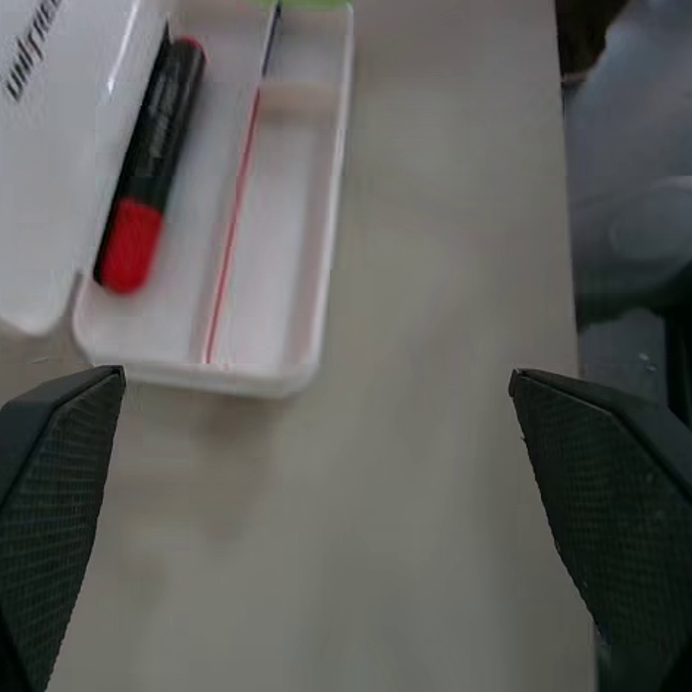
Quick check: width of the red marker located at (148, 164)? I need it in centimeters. 1.9
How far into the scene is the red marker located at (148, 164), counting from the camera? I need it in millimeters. 226
